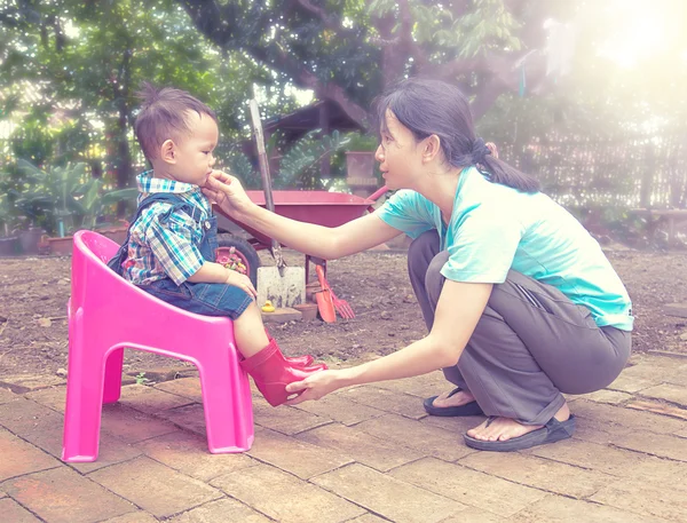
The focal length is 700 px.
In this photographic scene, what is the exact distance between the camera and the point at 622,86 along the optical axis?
397 inches

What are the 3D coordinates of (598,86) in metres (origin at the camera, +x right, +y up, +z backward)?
(3.61, 2.48, -9.91)

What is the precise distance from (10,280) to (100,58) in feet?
23.2

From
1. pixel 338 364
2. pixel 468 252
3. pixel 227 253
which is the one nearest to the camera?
pixel 468 252

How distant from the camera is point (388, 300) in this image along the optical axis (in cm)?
491

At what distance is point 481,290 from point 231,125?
1099cm

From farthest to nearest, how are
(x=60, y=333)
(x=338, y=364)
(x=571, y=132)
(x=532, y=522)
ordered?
(x=571, y=132)
(x=60, y=333)
(x=338, y=364)
(x=532, y=522)

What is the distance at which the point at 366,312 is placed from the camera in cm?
452

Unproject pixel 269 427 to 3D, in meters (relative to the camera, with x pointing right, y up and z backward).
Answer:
(-0.23, -0.53, -2.21)

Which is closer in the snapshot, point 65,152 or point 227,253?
point 227,253

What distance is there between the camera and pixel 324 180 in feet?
36.6

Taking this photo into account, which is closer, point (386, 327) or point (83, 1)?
point (386, 327)

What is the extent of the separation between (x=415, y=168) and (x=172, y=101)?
718 millimetres

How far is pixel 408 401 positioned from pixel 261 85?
9971mm

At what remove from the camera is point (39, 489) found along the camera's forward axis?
168cm

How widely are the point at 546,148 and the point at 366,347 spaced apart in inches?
310

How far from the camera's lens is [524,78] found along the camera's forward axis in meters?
8.53

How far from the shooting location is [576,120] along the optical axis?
33.6 feet

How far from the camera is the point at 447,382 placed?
9.09 feet

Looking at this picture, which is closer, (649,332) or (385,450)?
(385,450)

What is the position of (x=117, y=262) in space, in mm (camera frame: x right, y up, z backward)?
(-677, -3, -2092)

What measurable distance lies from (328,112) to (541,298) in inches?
392

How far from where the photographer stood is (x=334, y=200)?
561cm
